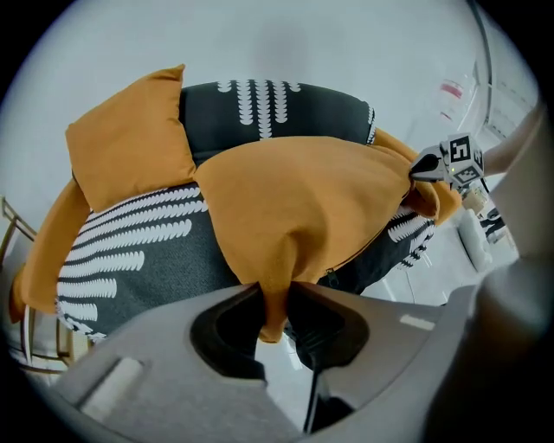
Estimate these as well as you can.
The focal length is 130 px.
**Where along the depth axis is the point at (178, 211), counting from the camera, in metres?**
0.287

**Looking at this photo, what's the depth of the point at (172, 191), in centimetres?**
33.1

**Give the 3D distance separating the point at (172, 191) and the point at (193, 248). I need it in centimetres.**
22.9

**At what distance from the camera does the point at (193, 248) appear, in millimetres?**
233

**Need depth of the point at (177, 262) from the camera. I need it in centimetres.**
21.3

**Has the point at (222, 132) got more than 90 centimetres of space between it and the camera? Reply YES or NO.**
NO

